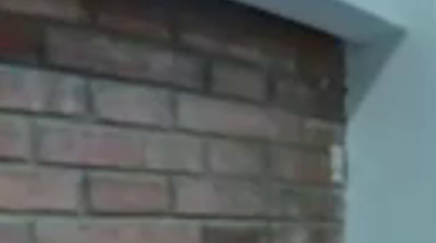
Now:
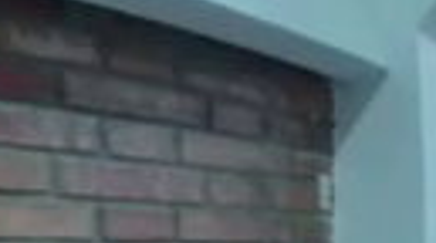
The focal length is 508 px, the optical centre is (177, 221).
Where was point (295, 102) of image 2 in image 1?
[303, 65]
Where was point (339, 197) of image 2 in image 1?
[352, 169]
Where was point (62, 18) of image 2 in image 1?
out of view
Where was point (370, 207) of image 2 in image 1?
[385, 179]
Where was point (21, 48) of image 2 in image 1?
out of view
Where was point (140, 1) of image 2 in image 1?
out of view
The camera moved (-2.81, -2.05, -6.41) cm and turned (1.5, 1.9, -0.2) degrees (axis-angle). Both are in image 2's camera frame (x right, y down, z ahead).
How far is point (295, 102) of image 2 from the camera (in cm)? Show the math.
In image 1: (303, 65)
Lens distortion: too large to triangulate
Depth by eye ≈ 89.0 cm
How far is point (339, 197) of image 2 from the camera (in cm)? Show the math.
In image 1: (352, 169)
Lens distortion: too large to triangulate
Depth by eye ≈ 93.4 cm
